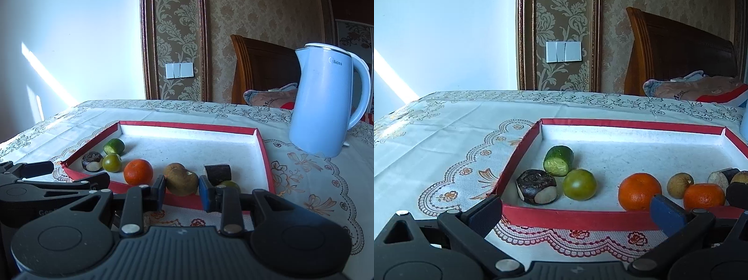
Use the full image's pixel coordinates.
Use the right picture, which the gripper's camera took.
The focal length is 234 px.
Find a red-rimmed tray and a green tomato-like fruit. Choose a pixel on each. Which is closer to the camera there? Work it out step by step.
Red-rimmed tray: pixel (579, 218), depth ~ 18.9 cm
Green tomato-like fruit: pixel (579, 184), depth ~ 22.9 cm
Depths: 18.9 < 22.9
Closer: red-rimmed tray
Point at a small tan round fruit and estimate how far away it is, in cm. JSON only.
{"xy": [679, 185], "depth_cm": 22.8}
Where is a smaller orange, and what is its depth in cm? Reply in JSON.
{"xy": [703, 197], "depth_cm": 19.6}
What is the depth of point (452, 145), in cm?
34.5
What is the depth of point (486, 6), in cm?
74.5
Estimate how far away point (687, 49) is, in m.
1.428
